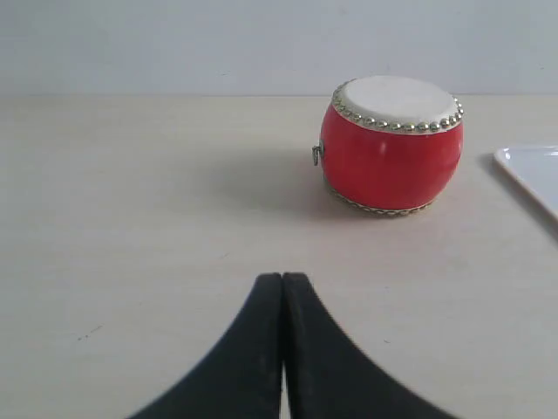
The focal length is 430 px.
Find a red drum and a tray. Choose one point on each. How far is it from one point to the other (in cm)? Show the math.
Red drum: at (391, 147), depth ~ 37.6 cm
Tray: at (533, 173), depth ~ 49.8 cm
Offset across the image ~ 19.5 cm
Depth offset = 49.8 - 37.6 = 12.2 cm
Straight-line distance = sqrt(offset across the image**2 + depth offset**2) = sqrt(19.5**2 + 12.2**2) = 23.0 cm
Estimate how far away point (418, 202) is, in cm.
41.8
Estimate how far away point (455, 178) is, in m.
0.490
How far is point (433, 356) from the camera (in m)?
0.303
